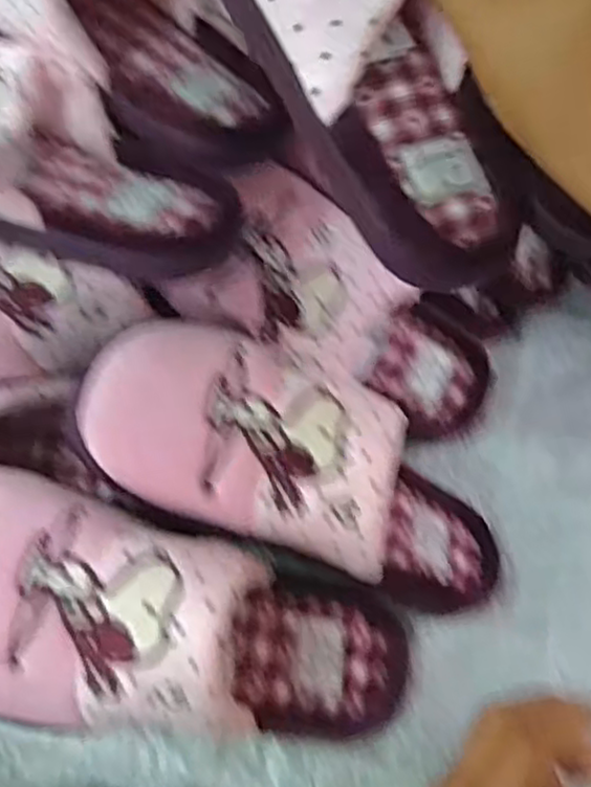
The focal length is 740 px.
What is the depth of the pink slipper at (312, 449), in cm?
36.5
